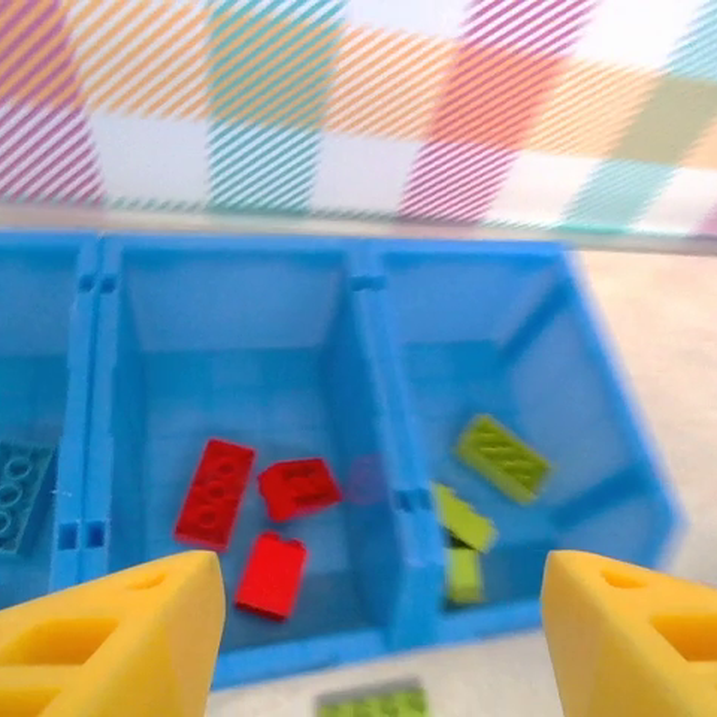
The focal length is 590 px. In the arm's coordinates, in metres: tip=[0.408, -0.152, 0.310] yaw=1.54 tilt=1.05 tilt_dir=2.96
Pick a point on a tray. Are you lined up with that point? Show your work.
Tray: at (374, 374)
Spot straight below the gripper: (252, 696)
Error right in the image ≈ 0.043 m
Error up in the image ≈ 0.151 m
Image right, in the arm's axes = (cos(yaw), sin(yaw)) = (cos(1.54), sin(1.54)) = (0.031, 1.000)
Image up, in the arm's axes = (-sin(yaw), cos(yaw)) = (-1.000, 0.031)
Move = error right × image right + error up × image up = 0.043 × (0.031, 1.000) + 0.151 × (-1.000, 0.031) = (-0.150, 0.048) m
Target = tip + move = (0.408, -0.152) + (-0.150, 0.048) = (0.258, -0.104) m
Distance to move = √((-0.150)² + 0.048²) = 0.157 m
Lined up (within 0.02 m)? 0.157 ≥ 0.02, so no
